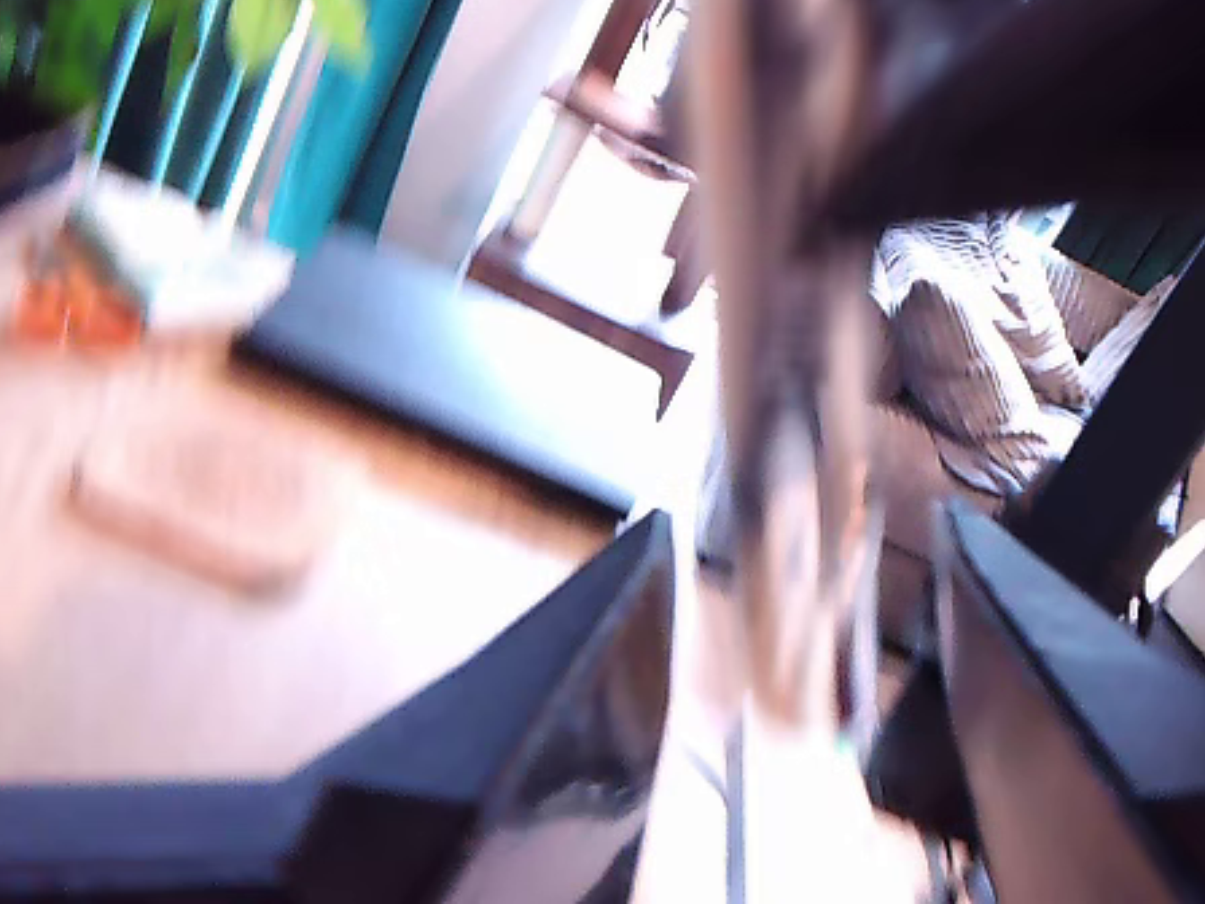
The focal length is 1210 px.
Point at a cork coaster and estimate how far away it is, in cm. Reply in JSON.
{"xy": [224, 499], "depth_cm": 51.3}
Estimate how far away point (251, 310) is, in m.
0.62
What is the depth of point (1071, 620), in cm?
10.2
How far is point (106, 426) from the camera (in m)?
0.52
